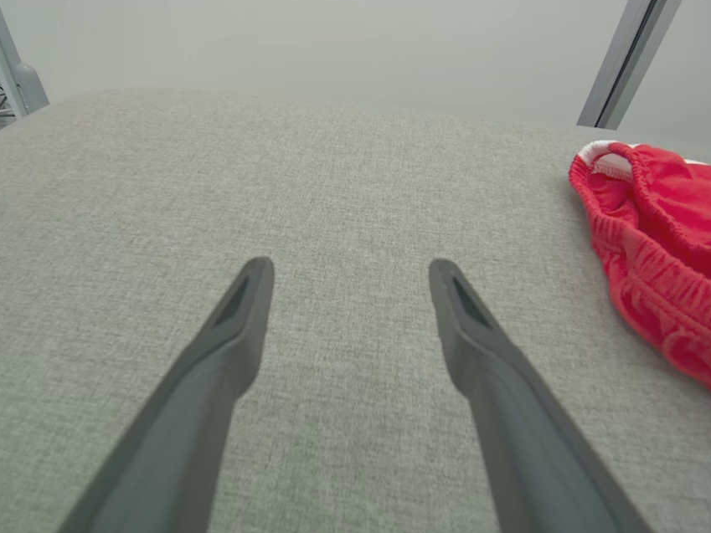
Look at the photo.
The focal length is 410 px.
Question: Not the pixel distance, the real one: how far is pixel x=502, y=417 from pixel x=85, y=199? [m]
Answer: About 0.254 m

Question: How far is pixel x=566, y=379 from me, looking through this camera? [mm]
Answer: About 160 mm

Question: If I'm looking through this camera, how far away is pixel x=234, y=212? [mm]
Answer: About 228 mm

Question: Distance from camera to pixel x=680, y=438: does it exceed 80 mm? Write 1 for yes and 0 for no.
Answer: 1

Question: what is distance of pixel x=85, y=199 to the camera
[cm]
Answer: About 23.7 cm

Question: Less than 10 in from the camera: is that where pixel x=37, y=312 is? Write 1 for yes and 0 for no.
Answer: 1

